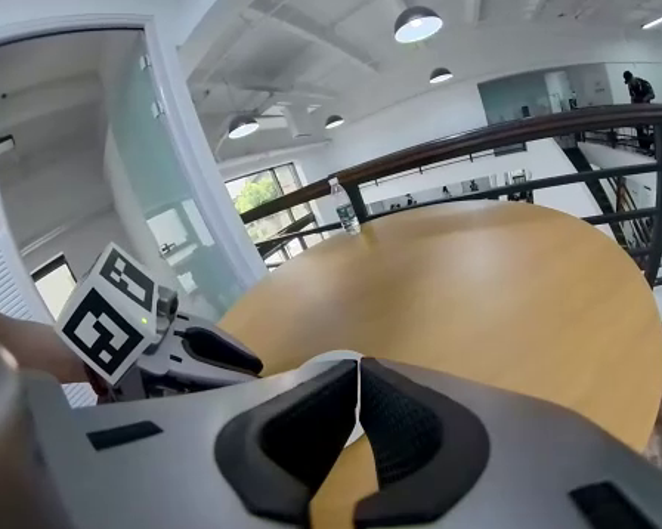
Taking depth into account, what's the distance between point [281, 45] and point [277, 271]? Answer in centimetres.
About 453.4 cm

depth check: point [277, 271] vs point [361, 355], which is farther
Point [277, 271]

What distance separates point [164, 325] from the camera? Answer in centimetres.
About 19.4 cm

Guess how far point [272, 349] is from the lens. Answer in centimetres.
About 42.9 cm

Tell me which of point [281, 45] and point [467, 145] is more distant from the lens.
Point [281, 45]

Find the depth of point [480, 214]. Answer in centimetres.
About 54.7 cm

